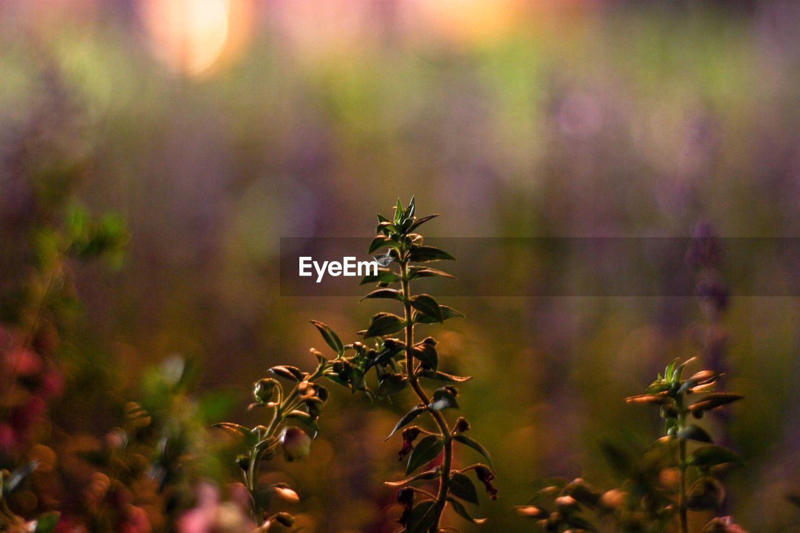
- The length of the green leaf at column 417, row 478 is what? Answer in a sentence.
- The span of the green leaf at column 417, row 478 along its longest direction is 2 cm.
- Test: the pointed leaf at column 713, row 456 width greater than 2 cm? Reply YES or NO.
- NO
